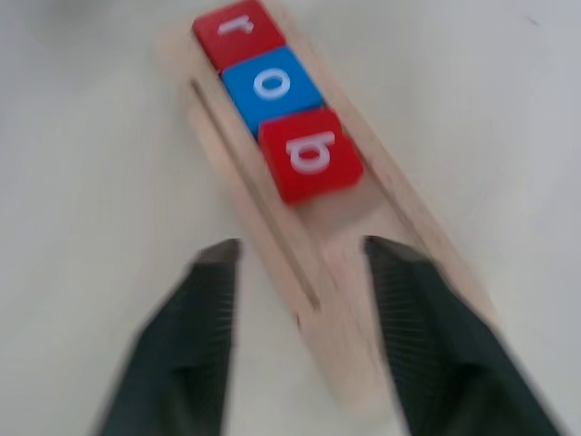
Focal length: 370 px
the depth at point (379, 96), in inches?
6.3 inches
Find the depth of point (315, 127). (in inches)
5.2 inches
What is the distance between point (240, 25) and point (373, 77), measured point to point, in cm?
6.3 centimeters
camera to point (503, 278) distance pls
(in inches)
5.1 inches
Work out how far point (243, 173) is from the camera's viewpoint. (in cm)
13.9 centimeters
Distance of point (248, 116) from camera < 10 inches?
yes
